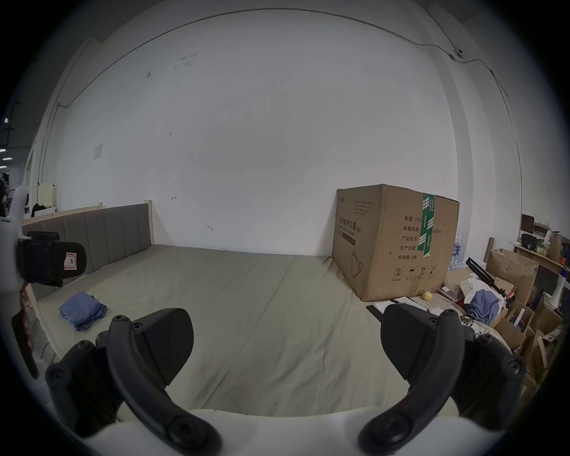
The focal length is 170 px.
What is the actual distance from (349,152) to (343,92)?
537mm

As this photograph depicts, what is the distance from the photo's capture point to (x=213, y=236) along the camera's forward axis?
1.214 metres

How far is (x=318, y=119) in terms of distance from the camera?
106.7cm

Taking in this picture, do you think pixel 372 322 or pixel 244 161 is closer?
pixel 372 322

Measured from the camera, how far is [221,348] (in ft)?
1.211

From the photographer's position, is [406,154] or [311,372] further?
[406,154]

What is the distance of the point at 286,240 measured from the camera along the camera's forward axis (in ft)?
4.023

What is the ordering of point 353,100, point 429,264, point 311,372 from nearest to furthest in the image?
point 311,372 < point 429,264 < point 353,100

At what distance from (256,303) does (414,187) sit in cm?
149.1

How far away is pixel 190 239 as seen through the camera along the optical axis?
121.6cm

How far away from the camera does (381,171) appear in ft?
3.720

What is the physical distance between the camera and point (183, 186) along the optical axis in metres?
1.142

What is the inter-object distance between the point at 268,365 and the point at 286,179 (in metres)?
1.070

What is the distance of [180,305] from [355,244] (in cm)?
82.6

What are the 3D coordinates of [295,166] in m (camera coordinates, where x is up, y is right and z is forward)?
(0.431, 0.075, 1.135)

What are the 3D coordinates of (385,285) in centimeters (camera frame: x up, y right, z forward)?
(-24.8, 43.8, 62.5)

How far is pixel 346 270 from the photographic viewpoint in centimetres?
89.2

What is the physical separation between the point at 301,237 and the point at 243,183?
0.567m

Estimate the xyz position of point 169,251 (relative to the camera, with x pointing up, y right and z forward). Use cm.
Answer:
(-17.5, -85.7, 106.0)

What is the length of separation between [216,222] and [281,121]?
2.913 feet

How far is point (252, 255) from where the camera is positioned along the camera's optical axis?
3.768 feet

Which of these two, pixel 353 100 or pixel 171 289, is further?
pixel 353 100

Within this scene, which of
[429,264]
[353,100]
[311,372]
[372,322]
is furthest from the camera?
[353,100]
